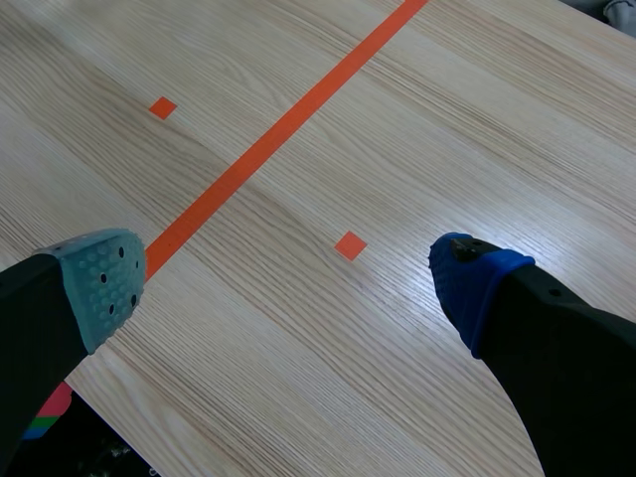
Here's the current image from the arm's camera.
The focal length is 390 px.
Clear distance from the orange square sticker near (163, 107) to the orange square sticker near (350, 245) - 7.9 in
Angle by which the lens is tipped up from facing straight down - 21°
